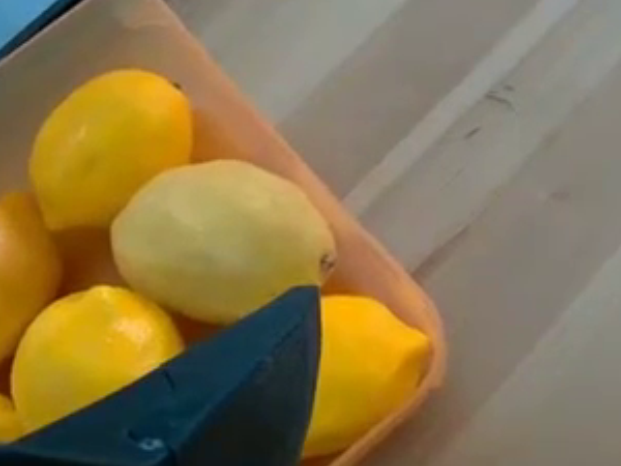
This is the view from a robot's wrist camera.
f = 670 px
The camera depth at pixel [427, 125] is 275mm.
Of pixel [419, 280] and pixel [183, 371], the more remote from the camera is pixel [419, 280].
Straight-line distance, pixel [419, 280] to pixel [145, 19]: 141mm.
Pixel [404, 233] lies at roughly 263mm from the camera.
Pixel [557, 357] sits 232mm from the camera.
As far as I can tell, pixel [145, 19] is 256mm from the camera.
